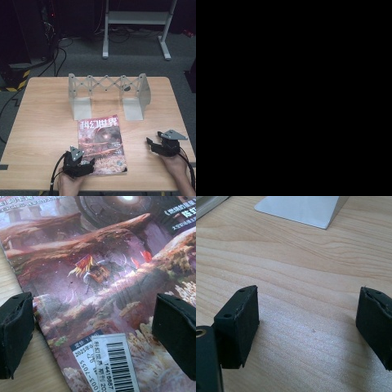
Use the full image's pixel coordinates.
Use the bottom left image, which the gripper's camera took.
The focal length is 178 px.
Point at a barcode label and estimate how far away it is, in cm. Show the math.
Location: (108, 363)
Edge pixels: (97, 369), (131, 360)
Apparent size = √((131 − 97)² + (369 − 360)²) = 35 px
Physical size ≈ 1.8 cm
Depth = focal length × physical size / apparent size = 178 × 1.8 / 35 = 9.2 cm
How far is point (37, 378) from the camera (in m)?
0.102
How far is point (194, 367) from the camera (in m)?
0.065
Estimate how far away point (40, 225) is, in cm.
13.3
